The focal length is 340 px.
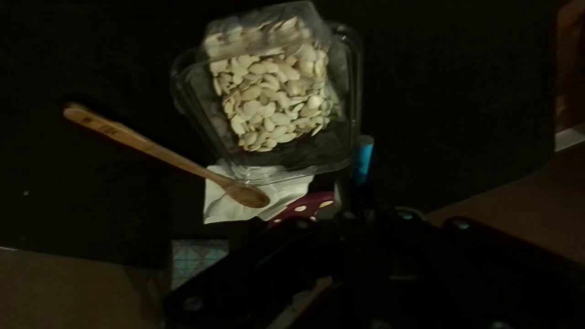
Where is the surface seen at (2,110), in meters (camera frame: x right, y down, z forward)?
(-0.267, -0.051, 0.307)

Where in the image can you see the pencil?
(364, 160)

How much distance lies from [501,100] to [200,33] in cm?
37.6

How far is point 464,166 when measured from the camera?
1.860ft

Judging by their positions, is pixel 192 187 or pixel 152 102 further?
pixel 192 187

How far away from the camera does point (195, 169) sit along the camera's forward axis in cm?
42.9

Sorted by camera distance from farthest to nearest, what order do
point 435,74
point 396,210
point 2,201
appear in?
point 2,201
point 435,74
point 396,210

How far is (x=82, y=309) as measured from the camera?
24.29 inches

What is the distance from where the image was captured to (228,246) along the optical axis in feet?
2.176

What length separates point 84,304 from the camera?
621 millimetres

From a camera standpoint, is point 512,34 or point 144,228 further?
point 144,228

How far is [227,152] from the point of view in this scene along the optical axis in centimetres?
37.1

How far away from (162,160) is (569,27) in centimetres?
46.7

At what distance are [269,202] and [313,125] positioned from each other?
0.205 metres

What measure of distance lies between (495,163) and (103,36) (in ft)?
1.958

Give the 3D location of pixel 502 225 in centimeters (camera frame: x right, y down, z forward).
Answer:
(43.4, 12.5, 70.1)

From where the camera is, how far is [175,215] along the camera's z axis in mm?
541

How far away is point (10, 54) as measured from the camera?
0.862 feet
